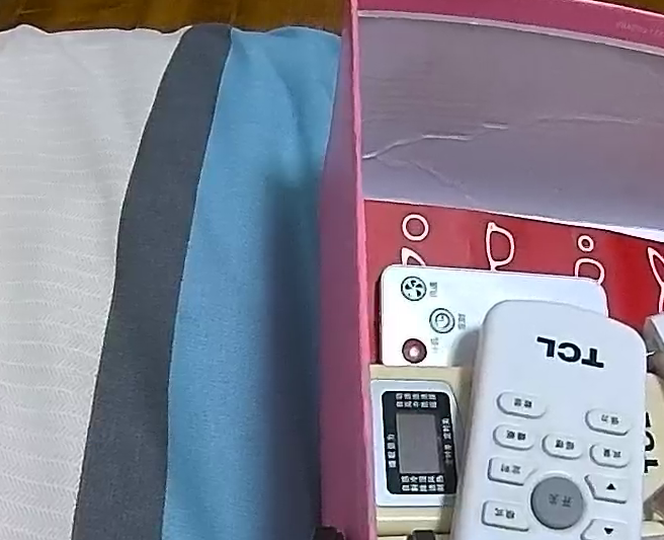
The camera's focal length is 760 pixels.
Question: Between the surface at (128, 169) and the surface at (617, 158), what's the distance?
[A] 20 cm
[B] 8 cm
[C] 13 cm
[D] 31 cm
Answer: A

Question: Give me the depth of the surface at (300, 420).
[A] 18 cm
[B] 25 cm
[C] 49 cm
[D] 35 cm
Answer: B

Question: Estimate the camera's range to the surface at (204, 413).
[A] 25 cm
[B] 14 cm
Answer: A

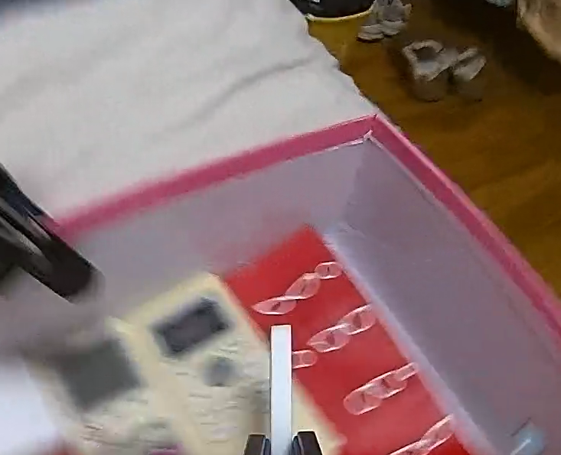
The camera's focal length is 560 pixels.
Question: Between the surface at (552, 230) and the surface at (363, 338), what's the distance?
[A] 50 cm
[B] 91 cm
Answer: B

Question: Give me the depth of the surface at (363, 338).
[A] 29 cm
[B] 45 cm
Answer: A

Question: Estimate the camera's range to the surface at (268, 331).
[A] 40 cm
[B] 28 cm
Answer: B

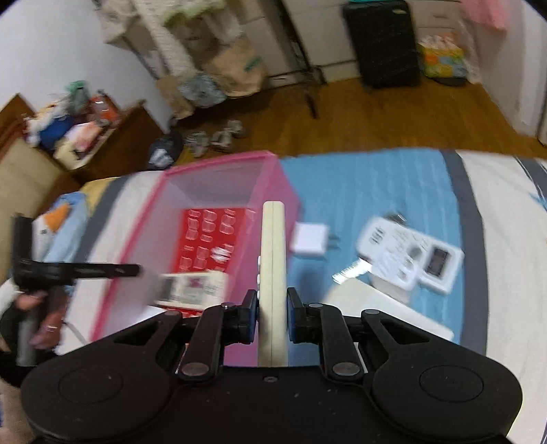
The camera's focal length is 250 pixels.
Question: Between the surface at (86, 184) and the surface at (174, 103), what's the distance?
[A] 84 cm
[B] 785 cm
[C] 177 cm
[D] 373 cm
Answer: A

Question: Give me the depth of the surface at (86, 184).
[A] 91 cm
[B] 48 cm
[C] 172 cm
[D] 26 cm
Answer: A

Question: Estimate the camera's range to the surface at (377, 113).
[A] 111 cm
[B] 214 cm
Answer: A

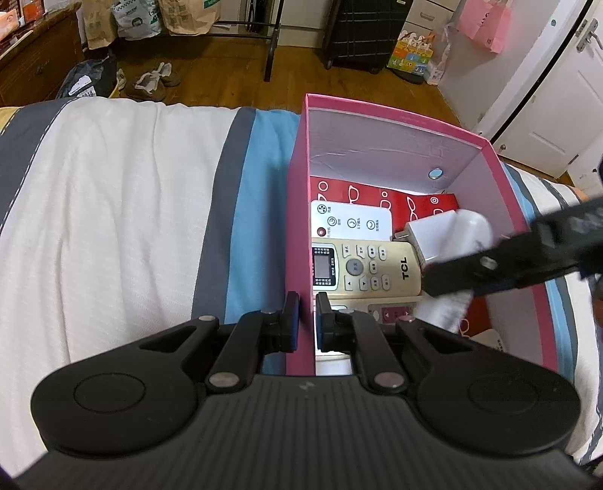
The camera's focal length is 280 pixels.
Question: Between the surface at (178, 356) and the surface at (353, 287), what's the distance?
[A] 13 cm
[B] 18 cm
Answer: B

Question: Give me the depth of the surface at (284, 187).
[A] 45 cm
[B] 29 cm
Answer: B

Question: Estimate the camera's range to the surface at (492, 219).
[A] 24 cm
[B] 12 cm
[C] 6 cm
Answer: A

